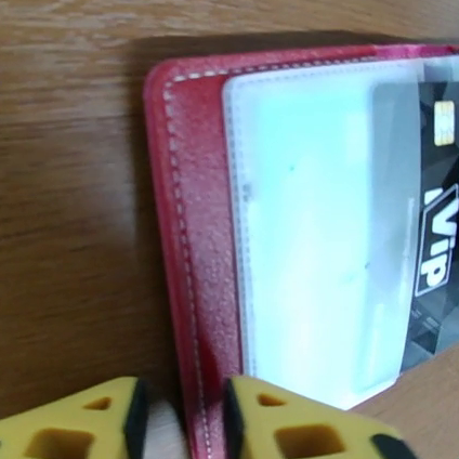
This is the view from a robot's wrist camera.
**Question:** If the gripper shifted slightly left, as seen from its camera, would its distance to the black VIP credit card at 443,223 become larger or smaller? Return JSON.
**Answer:** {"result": "larger"}

**Question:** Which side edge, left or right, could the black VIP credit card at 443,223 reach only after the longer sideways trip? Return JSON.
**Answer:** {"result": "left"}

